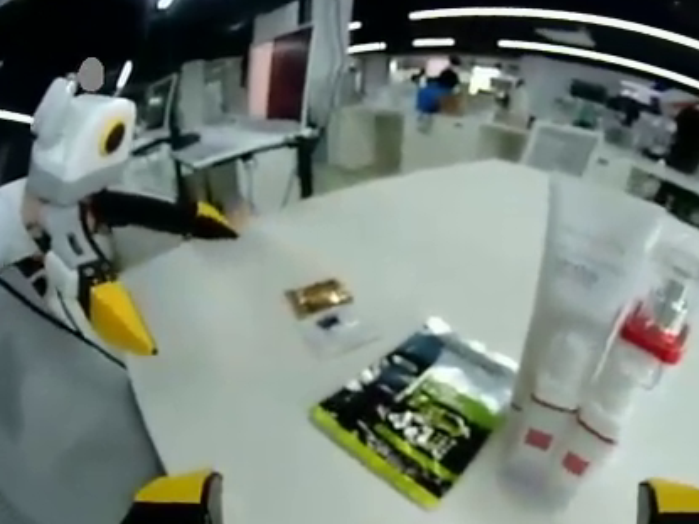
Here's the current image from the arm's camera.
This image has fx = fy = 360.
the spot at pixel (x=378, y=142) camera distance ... 343 cm
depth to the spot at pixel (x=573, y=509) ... 15 cm
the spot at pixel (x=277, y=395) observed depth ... 28 cm
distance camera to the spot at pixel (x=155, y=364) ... 32 cm
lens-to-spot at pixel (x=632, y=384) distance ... 11 cm
